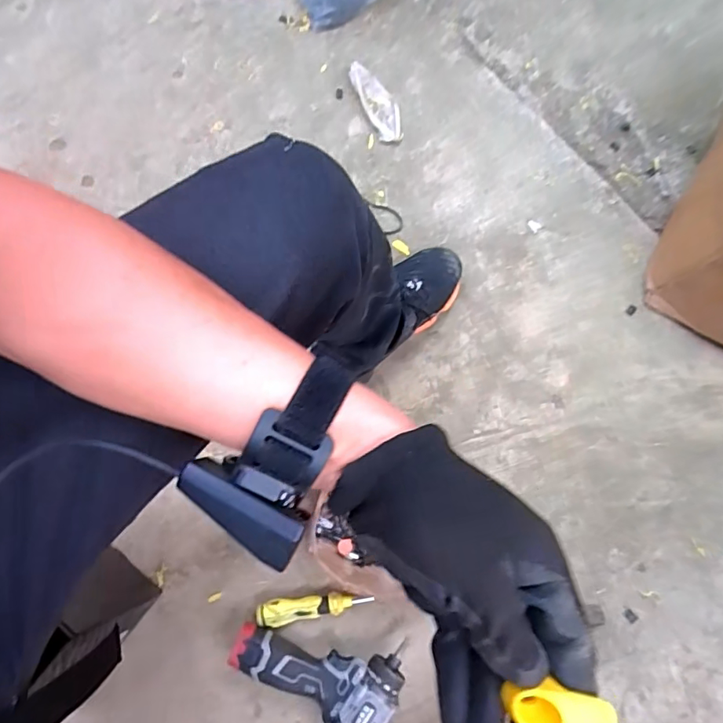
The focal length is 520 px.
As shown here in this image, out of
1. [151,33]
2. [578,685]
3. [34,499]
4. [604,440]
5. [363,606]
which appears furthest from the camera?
[151,33]

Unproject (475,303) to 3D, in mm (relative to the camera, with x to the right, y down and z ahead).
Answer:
(173, -89, 810)

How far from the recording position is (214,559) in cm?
68.2

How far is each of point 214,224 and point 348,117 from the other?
2.272 feet

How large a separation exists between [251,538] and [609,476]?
2.113ft

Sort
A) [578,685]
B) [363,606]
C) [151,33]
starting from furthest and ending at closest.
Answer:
1. [151,33]
2. [363,606]
3. [578,685]

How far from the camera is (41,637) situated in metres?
0.325

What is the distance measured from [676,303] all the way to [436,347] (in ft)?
1.179

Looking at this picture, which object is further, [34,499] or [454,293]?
[454,293]

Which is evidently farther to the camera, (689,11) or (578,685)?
(689,11)

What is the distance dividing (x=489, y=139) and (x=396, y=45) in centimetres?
25.9

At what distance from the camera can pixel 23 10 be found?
95.2cm

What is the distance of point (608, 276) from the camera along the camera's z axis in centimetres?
83.0

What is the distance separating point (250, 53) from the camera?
3.035 feet

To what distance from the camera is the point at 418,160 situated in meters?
0.878

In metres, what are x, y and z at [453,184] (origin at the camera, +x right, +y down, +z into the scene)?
(0.150, -0.290, 0.868)

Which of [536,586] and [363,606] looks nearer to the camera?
[536,586]

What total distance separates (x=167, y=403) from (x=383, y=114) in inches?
31.46

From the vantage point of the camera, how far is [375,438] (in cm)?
23.3

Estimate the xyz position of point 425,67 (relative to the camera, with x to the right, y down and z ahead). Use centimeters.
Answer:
(11.2, -52.4, 94.1)

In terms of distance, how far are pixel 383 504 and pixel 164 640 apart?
23.44 inches

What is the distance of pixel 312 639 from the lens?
0.673 m

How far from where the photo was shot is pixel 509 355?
2.613ft
